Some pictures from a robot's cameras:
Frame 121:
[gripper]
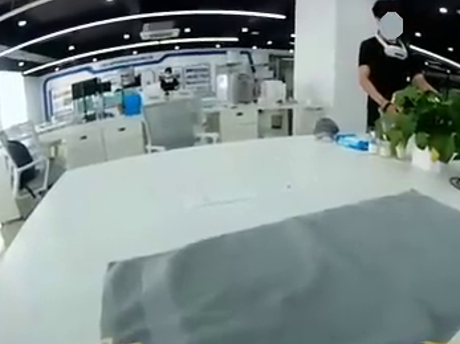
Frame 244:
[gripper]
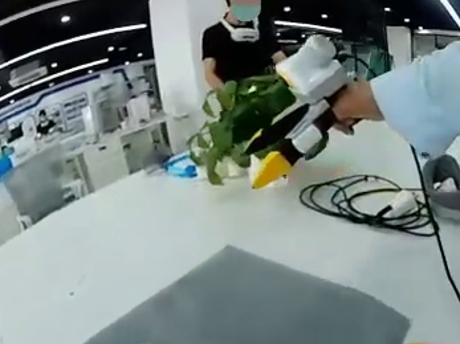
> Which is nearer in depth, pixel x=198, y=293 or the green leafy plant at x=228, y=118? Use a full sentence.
Between pixel x=198, y=293 and the green leafy plant at x=228, y=118, the one closer to the camera is pixel x=198, y=293.
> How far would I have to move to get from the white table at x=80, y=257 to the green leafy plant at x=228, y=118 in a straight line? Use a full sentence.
The vector from the white table at x=80, y=257 to the green leafy plant at x=228, y=118 has a length of 47.1 centimeters.
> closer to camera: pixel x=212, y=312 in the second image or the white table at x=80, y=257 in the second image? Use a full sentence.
Of pixel x=212, y=312 in the second image and the white table at x=80, y=257 in the second image, nearest the camera position is pixel x=212, y=312 in the second image.
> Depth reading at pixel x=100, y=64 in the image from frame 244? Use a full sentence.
Measured from the camera, pixel x=100, y=64 in the image from frame 244 is 571.9 centimeters away.
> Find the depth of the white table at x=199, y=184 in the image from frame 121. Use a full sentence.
In camera coordinates, the white table at x=199, y=184 in the image from frame 121 has a depth of 73.3 centimeters.
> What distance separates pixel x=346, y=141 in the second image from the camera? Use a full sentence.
From the lens, pixel x=346, y=141 in the second image is about 100.0 centimeters away.
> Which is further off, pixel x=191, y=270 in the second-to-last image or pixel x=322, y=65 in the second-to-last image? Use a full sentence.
Of the two, pixel x=191, y=270 in the second-to-last image and pixel x=322, y=65 in the second-to-last image, the farther is pixel x=322, y=65 in the second-to-last image.
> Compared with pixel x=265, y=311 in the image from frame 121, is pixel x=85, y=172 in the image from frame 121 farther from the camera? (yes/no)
yes
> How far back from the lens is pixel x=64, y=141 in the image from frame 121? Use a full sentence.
Judging by eye, pixel x=64, y=141 in the image from frame 121 is 258.2 centimeters from the camera.
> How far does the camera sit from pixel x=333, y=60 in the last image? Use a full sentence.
The depth at pixel x=333, y=60 in the last image is 30.6 centimeters.
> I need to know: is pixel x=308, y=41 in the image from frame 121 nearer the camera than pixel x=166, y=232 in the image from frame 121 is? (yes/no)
no
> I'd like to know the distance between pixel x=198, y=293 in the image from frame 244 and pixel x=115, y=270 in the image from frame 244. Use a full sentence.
The direct distance between pixel x=198, y=293 in the image from frame 244 and pixel x=115, y=270 in the image from frame 244 works out to 20.7 centimeters.
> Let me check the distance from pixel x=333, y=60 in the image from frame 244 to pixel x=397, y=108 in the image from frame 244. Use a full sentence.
Taking depth into account, pixel x=333, y=60 in the image from frame 244 and pixel x=397, y=108 in the image from frame 244 are 9.5 centimeters apart.
